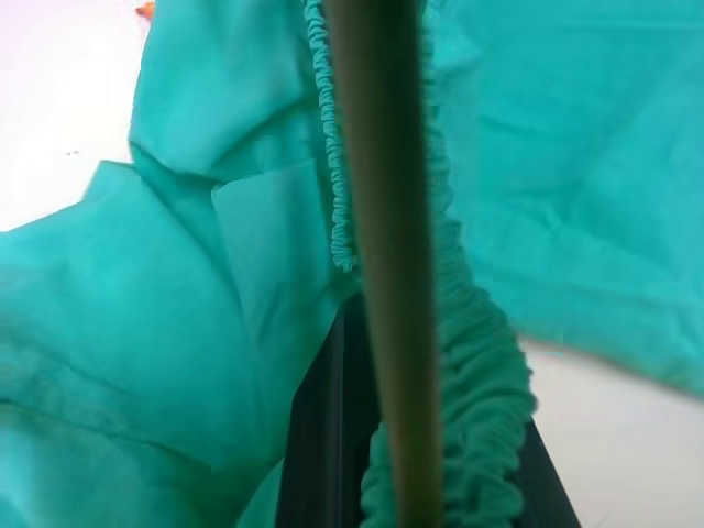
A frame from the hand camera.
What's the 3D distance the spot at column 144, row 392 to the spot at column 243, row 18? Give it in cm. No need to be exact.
Straight line: 10 centimetres.
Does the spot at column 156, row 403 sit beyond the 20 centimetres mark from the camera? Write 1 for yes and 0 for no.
0
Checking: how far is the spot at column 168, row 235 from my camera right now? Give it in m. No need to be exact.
I'd say 0.11 metres.
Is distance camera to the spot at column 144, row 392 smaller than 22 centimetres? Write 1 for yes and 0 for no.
1
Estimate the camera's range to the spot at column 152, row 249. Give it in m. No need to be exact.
About 0.11 metres from the camera.
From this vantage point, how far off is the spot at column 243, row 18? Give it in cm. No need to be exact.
Estimated at 11 centimetres.
